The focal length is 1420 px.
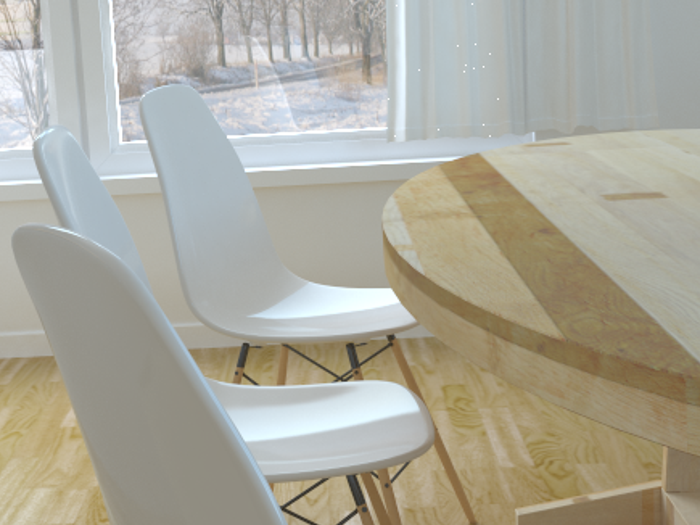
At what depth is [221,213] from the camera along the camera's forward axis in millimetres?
2770

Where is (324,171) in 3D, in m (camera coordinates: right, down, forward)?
(-0.08, -0.27, 4.25)

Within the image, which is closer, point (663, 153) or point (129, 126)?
point (663, 153)

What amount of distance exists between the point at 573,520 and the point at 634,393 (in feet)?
5.15

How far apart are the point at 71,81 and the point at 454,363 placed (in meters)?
1.43

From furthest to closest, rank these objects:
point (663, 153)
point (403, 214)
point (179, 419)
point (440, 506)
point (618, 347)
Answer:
point (440, 506) > point (663, 153) > point (403, 214) > point (618, 347) > point (179, 419)

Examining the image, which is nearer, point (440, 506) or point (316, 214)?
point (440, 506)

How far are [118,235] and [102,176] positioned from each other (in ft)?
7.61

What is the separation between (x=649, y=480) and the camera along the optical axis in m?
3.06

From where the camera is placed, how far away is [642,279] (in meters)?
1.57

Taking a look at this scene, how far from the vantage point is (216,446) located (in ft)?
3.01

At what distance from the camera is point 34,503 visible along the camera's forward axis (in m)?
3.08

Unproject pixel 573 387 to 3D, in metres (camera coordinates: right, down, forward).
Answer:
(0.21, 0.11, 1.33)

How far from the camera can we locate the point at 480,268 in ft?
5.52

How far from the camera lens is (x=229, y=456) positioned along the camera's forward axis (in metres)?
0.91

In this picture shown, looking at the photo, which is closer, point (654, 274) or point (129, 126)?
point (654, 274)

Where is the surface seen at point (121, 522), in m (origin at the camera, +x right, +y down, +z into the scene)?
(-0.18, 0.20, 1.10)

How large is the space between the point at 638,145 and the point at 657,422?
5.42ft

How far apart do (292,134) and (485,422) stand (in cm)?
126

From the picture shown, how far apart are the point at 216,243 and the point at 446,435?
96 centimetres

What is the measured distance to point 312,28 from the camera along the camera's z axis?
14.1 ft

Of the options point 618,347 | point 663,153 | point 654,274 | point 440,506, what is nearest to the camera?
point 618,347

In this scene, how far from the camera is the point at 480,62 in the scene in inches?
163
